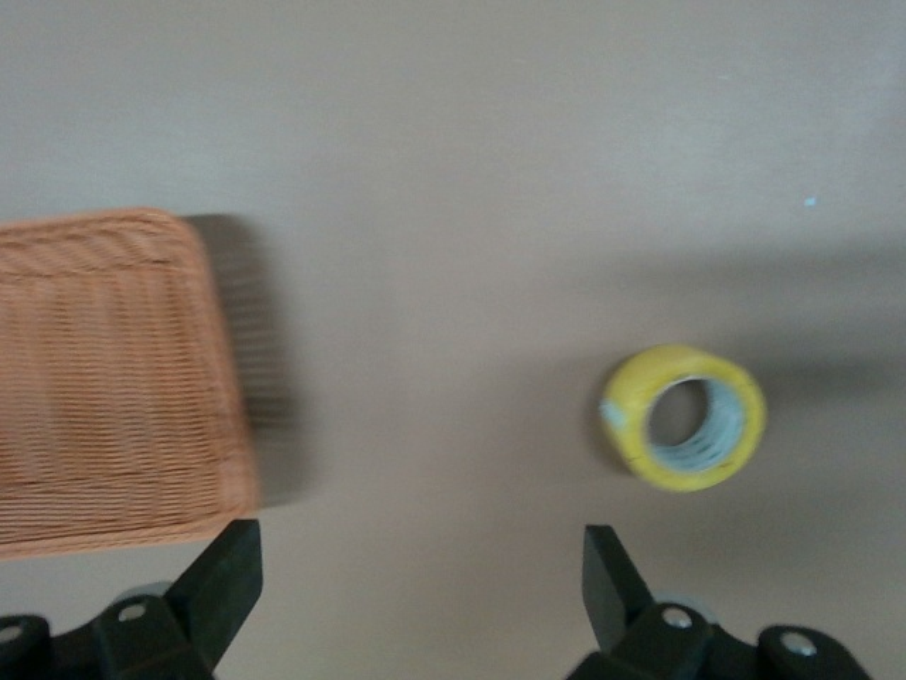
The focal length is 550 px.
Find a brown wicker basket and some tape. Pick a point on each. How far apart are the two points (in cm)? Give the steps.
Brown wicker basket: at (128, 449), depth ≈ 45.9 cm
Tape: at (697, 463), depth ≈ 43.6 cm
Gap in the image plane ≈ 46.9 cm
Depth gap = 45.9 - 43.6 = 2.3 cm
Straight-line distance = √(gap in the image plane² + depth gap²) = √(46.9² + 2.3²) = 47.0 cm
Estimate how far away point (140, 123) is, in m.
0.41
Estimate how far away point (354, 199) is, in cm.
42.2
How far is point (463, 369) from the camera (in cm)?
45.3
